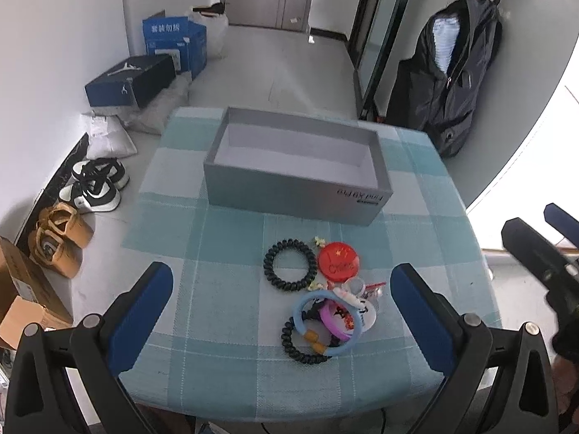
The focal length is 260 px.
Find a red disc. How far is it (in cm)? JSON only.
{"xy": [337, 260], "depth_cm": 23.9}
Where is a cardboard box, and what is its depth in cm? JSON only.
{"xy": [180, 38], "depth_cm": 103.5}
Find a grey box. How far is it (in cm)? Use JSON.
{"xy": [297, 165], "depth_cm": 31.4}
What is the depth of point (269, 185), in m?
0.234
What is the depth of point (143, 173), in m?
0.805
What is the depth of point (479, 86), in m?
0.382
